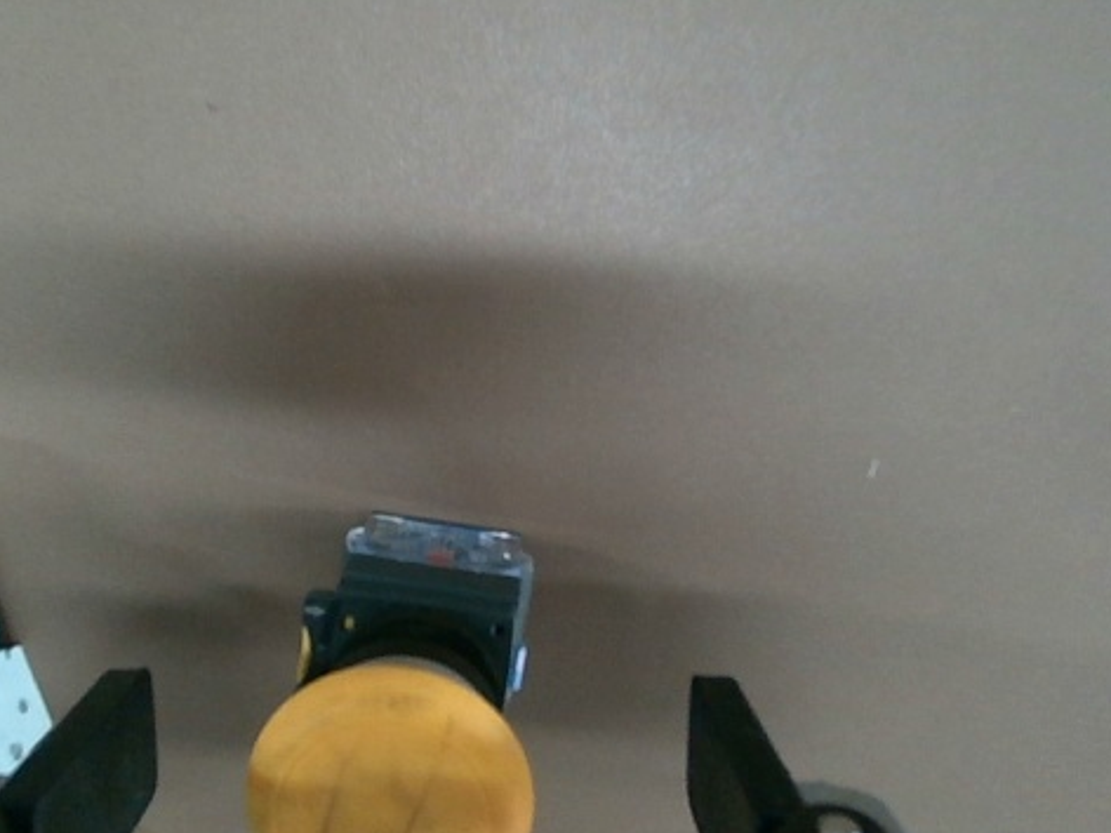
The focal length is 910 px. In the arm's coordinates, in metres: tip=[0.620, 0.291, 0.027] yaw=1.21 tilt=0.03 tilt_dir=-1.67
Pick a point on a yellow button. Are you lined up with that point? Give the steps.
Yellow button: at (387, 775)
Going straight down, the gripper lands at: (431, 699)
Error right in the picture ≈ -0.001 m
Error up in the picture ≈ 0.012 m (measured parallel to the ground, though from here the point appears below the landing spot)
Picture right, in the arm's axes = (cos(yaw), sin(yaw)) = (cos(1.21), sin(1.21)) = (0.353, 0.936)
Picture up, in the arm's axes = (-sin(yaw), cos(yaw)) = (-0.936, 0.353)
Move = error right × picture right + error up × picture up = -0.001 × (0.353, 0.936) + 0.012 × (-0.936, 0.353) = (-0.012, 0.003) m
Goal = tip + move = (0.620, 0.291) + (-0.012, 0.003) = (0.608, 0.294) m
Length of the move = √((-0.012)² + 0.003²) = 0.012 m
Lined up (within 0.02 m)? 0.012 < 0.02, so yes
